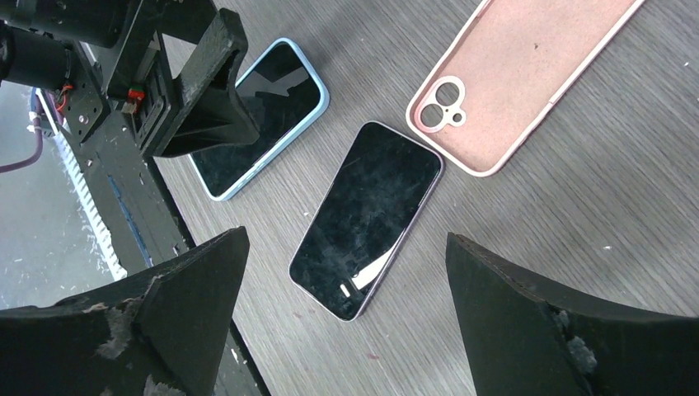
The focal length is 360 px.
Q1. Under 300 mm from my fingertips to the phone case near x=525, y=47? Return a boolean.
A1. true

Q2. Am I, at my fingertips, closer than 62 mm to the bare phone near x=389, y=172? Return a boolean.
A2. false

Q3. The light blue case near x=324, y=102 left of the gripper? Return a boolean.
A3. true

Q4. What is the remaining forward travel for the fingers to reach the light blue case near x=324, y=102? Reply in plain English.
A4. It's 158 mm.

